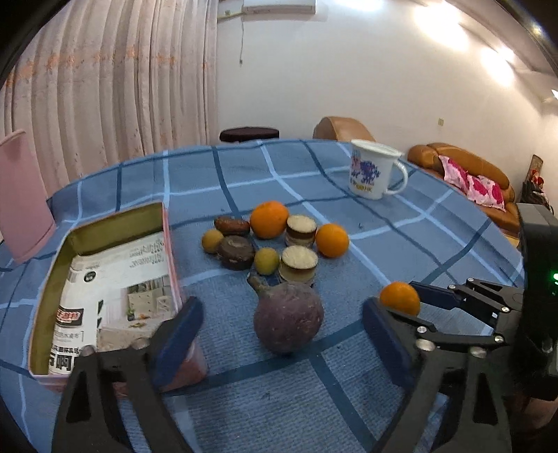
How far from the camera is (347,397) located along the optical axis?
0.372ft

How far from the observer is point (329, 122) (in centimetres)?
135.0

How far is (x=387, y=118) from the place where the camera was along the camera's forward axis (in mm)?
2016

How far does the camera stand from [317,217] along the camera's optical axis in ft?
0.951

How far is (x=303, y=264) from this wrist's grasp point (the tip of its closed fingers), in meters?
0.056

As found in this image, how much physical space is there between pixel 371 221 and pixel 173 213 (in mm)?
292

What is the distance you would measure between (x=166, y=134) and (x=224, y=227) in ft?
5.541

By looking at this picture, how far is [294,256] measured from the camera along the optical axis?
187 millimetres

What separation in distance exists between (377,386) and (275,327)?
0.301 feet

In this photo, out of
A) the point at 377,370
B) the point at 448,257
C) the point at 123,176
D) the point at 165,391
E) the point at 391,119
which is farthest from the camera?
the point at 391,119

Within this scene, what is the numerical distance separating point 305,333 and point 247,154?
381 millimetres

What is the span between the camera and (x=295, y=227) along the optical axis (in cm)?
22.5

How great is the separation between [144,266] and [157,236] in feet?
0.171

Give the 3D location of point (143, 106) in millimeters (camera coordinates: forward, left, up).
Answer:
(1007, 926, 904)

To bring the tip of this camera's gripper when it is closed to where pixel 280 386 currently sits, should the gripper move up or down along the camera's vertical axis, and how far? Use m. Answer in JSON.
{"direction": "down", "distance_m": 0.064}

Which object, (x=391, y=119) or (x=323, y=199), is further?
(x=391, y=119)

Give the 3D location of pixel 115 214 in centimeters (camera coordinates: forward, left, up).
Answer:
(20.8, 20.6, 3.2)

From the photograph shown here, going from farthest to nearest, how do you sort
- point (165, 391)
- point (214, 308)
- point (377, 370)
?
point (214, 308) → point (377, 370) → point (165, 391)

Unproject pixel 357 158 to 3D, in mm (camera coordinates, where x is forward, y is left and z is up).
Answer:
(341, -135, 144)

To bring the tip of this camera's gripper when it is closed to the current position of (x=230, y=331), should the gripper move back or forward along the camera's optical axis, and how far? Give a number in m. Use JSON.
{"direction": "forward", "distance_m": 0.023}

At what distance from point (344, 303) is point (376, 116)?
2.614 metres

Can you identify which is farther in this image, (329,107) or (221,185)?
(329,107)

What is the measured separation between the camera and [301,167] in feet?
1.409

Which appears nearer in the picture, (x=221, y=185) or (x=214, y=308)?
(x=214, y=308)

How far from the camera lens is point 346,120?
53.34 inches

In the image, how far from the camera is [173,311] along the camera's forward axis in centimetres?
16.2

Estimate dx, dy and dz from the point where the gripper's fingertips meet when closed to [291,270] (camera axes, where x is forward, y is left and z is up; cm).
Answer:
(4.9, -0.9, 0.9)
